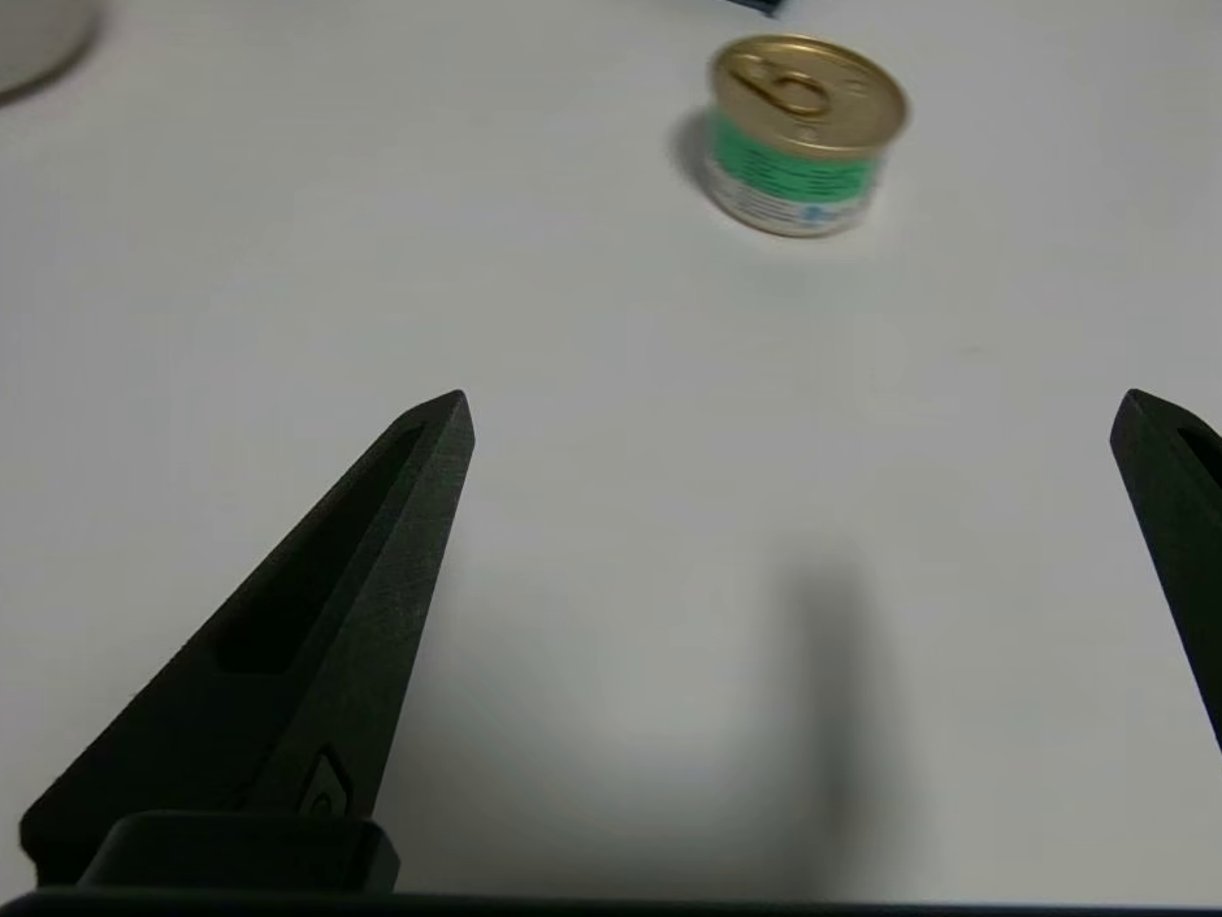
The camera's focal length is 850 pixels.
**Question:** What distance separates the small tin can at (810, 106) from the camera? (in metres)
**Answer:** 0.281 m, roughly.

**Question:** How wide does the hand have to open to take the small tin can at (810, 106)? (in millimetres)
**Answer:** I'd estimate 60 mm.

